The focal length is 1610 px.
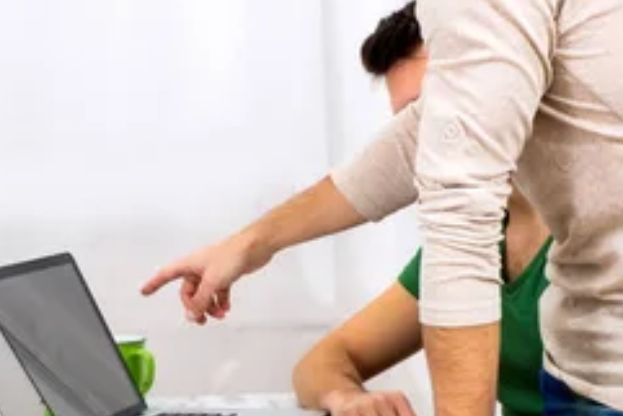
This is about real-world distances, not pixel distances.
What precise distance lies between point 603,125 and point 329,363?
2.62 feet

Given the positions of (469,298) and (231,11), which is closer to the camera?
(469,298)

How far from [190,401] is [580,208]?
2.83 feet

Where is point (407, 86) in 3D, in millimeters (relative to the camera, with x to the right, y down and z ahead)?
(145, -186, 2475)

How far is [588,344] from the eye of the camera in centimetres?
173

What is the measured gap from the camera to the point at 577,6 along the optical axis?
159 cm

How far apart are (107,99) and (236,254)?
0.72m

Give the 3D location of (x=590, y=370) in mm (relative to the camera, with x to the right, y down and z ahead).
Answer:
(289, 169, 1723)

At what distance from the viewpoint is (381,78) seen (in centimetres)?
264

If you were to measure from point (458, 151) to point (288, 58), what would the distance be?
1.40m

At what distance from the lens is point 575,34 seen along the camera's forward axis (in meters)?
1.60

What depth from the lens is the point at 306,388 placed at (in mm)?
2276

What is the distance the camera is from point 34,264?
212 cm

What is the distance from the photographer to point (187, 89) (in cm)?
291

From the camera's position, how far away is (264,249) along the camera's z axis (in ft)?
7.43

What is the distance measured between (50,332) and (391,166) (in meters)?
0.51

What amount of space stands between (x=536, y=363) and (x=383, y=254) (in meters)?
0.79

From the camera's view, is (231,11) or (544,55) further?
(231,11)

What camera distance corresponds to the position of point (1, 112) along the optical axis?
284 centimetres

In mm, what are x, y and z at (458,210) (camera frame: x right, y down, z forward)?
(140, 2, 1565)
